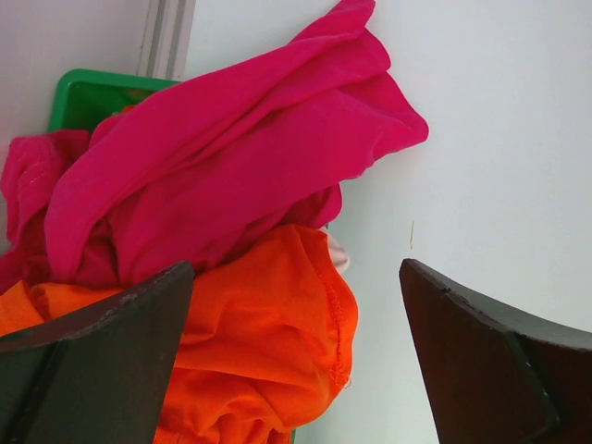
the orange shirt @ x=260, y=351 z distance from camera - 21.1 centimeters
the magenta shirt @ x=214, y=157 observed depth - 24.5 centimeters
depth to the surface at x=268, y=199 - 24.2 centimeters
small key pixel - no small key in view
